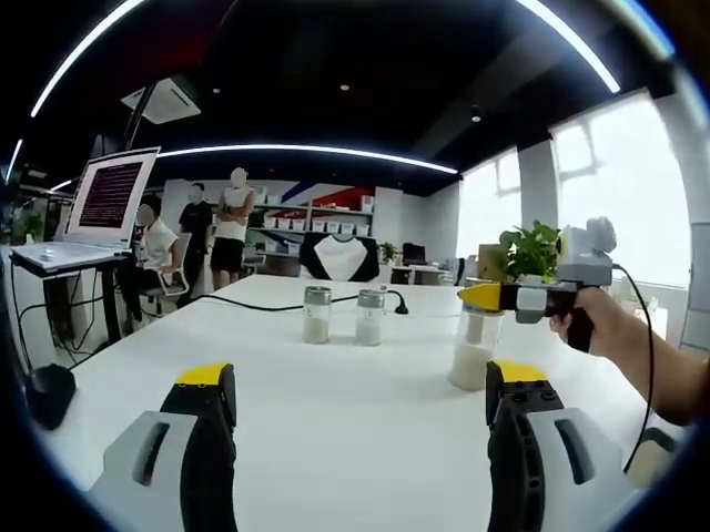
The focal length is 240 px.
> distance camera the spot at 391,149
I need it in meters.
3.49 metres.
> Let me know whether the spot at 346,387 is farther from the camera than 0.3 metres.
No.
> Looking at this photo, what's the depth of the spot at 292,152? I need it in meters.
4.00 metres.
> Camera distance of the spot at 170,223? I need it in meters.
4.10 metres.
> For the spot at 482,360 and the spot at 185,327, which is farther from the camera?
The spot at 185,327.
